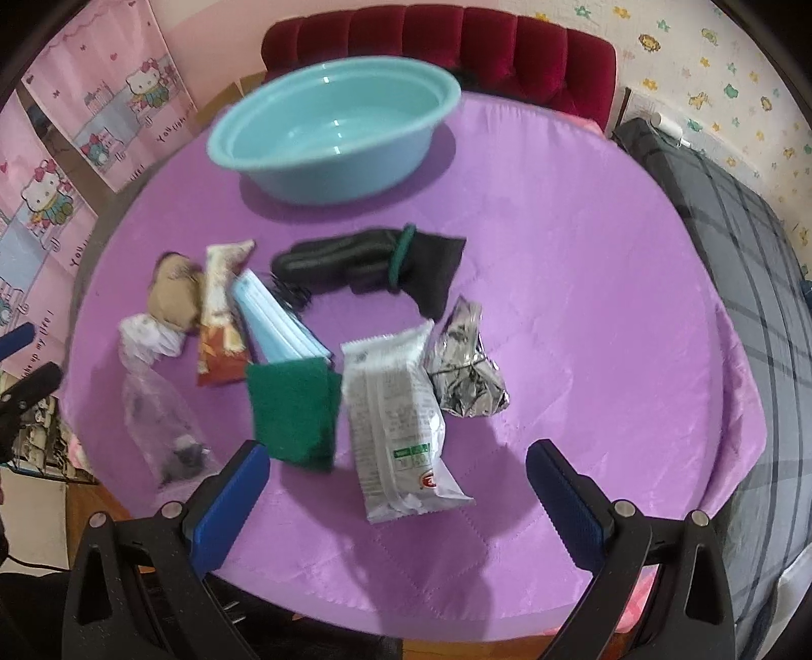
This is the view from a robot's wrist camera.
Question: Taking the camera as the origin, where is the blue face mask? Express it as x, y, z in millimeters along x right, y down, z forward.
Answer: -84, -11, 208

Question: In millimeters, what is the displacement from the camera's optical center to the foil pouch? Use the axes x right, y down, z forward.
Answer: 43, 20, 192

